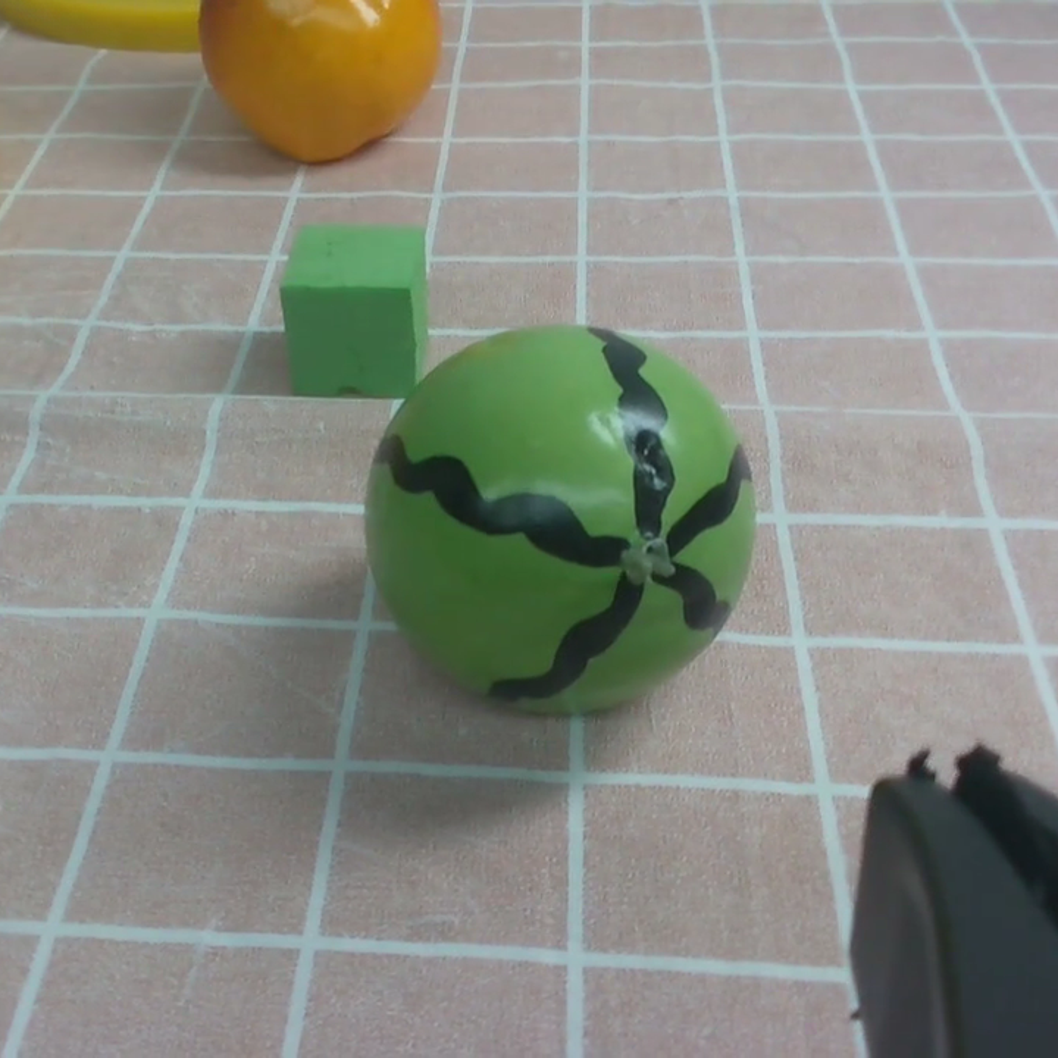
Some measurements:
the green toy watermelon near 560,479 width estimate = 7.2 centimeters
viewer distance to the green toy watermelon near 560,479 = 22.8 centimeters
